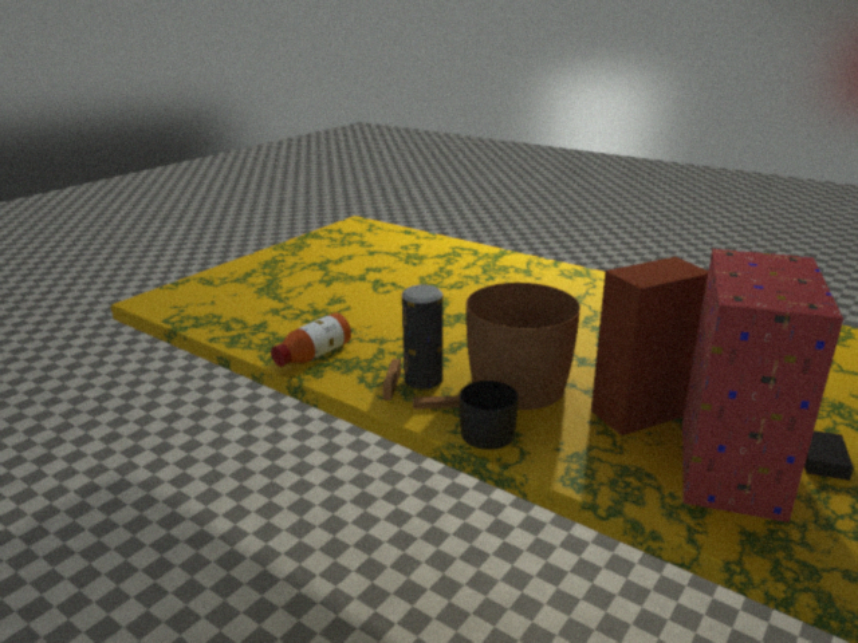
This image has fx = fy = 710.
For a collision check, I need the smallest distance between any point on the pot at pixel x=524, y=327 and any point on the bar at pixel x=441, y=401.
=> 0.020 m
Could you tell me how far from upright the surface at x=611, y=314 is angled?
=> 0 deg
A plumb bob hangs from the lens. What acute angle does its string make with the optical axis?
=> 64 deg
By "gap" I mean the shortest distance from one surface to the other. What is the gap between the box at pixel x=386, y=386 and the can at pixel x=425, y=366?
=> 0.008 m
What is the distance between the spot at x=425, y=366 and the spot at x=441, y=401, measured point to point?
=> 0.053 m
